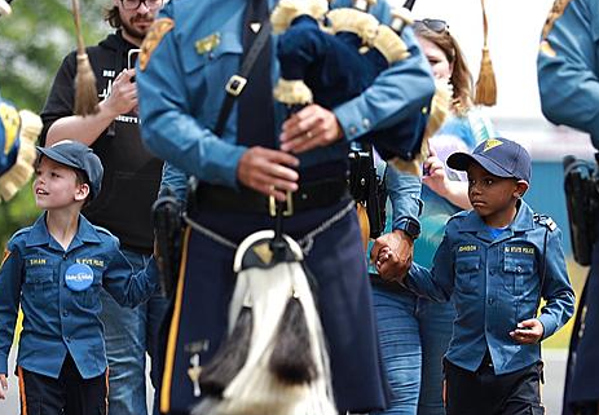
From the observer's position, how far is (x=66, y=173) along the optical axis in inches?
716

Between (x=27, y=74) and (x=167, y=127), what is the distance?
59.4m

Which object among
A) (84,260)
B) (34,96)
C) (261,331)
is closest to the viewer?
(261,331)

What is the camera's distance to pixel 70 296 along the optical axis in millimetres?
17937

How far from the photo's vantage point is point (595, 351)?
45.4 feet

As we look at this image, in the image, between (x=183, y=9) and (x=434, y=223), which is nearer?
(x=183, y=9)

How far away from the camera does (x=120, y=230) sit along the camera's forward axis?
19633 mm

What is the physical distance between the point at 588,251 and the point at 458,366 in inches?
137

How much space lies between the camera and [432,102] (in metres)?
13.9

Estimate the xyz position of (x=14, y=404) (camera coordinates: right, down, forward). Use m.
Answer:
(-2.12, 1.46, 36.22)

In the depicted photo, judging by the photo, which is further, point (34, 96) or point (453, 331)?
point (34, 96)

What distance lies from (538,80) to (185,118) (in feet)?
3.86

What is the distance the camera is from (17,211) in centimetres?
6902

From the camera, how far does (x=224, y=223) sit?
13806 millimetres

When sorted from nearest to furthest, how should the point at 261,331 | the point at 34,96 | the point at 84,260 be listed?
the point at 261,331 < the point at 84,260 < the point at 34,96

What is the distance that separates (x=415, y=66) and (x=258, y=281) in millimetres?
831

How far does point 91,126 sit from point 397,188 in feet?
5.30

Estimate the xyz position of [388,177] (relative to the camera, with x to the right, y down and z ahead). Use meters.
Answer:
(0.33, -0.11, 18.22)

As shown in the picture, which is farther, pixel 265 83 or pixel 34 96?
pixel 34 96

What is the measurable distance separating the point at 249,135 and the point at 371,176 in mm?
2558

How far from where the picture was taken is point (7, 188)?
46.8 ft

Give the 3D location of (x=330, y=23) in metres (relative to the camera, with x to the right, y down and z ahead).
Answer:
(0.09, -0.51, 13.57)

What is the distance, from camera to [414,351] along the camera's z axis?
19.3m
